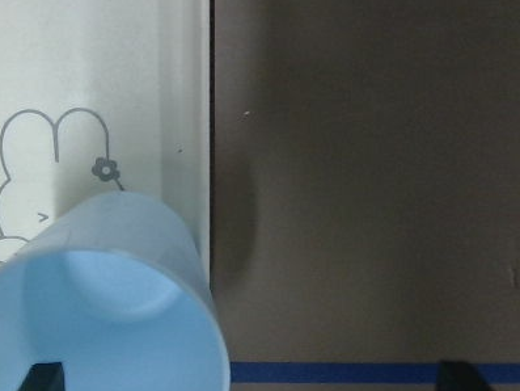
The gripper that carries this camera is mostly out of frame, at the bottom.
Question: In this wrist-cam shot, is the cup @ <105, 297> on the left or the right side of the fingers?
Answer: Easy: left.

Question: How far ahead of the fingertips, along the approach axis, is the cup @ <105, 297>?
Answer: Around 7.5 centimetres to go.

